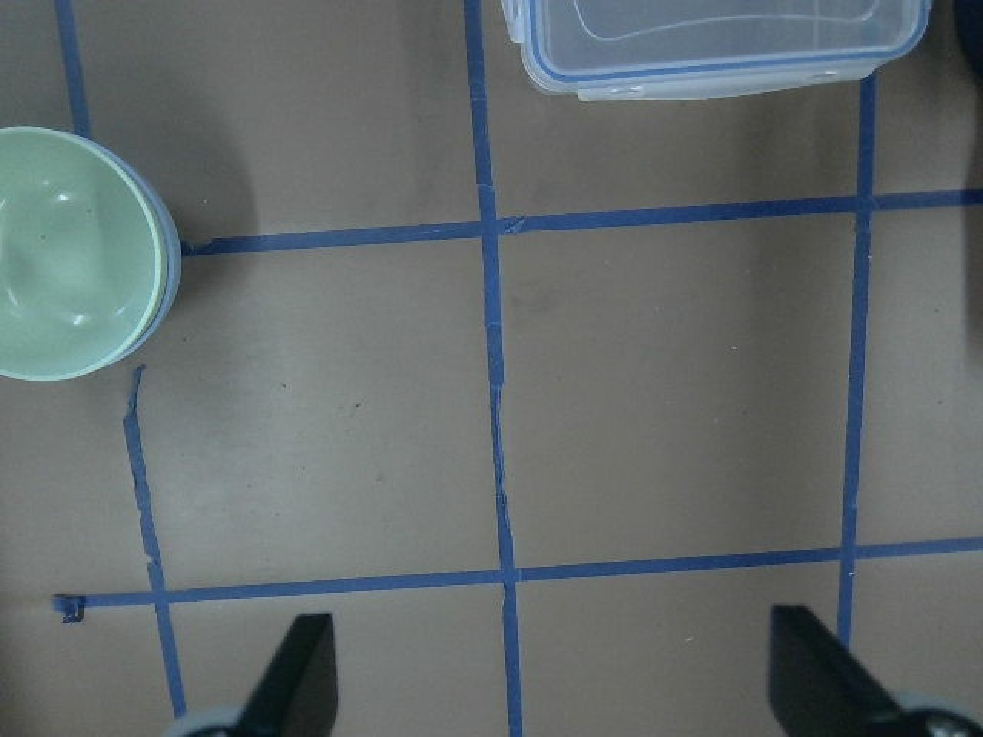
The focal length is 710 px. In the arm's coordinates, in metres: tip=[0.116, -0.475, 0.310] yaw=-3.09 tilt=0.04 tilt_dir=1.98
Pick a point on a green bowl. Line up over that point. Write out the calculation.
Green bowl: at (83, 254)
Spot straight below the gripper: (510, 392)
Offset right in the picture ~ -0.263 m
Offset up in the picture ~ 0.096 m
Picture right, in the arm's axes = (cos(yaw), sin(yaw)) = (cos(-3.09), sin(-3.09)) = (-0.999, -0.052)
Picture up, in the arm's axes = (-sin(yaw), cos(yaw)) = (0.052, -0.999)
Move = offset right * picture right + offset up * picture up = -0.263 * (-0.999, -0.052) + 0.096 * (0.052, -0.999) = (0.268, -0.082) m
Goal = tip + move = (0.116, -0.475) + (0.268, -0.082) = (0.384, -0.557) m
Distance to move = sqrt(0.268**2 + (-0.082)**2) = 0.280 m
Lined up before moving (within 0.02 m)? 0.280 >= 0.02, so no
